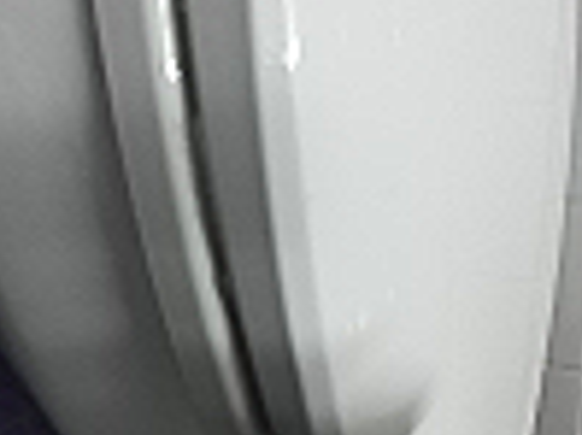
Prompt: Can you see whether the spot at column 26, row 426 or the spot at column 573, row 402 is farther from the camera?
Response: spot at column 26, row 426

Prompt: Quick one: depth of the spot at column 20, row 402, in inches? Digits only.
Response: 21.7

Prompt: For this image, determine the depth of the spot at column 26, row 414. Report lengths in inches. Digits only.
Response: 21.9

